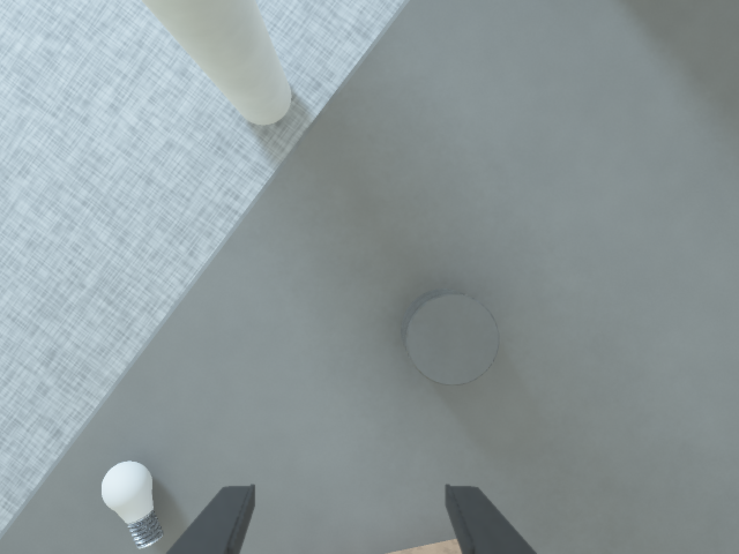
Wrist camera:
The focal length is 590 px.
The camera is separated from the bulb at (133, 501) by 23 centimetres.
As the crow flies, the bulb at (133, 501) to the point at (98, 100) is 85 centimetres.
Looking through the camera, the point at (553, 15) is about 24 centimetres away.
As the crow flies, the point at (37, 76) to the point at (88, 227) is 25 centimetres.
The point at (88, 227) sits 93 centimetres from the camera.
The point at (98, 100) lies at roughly 92 centimetres from the camera.
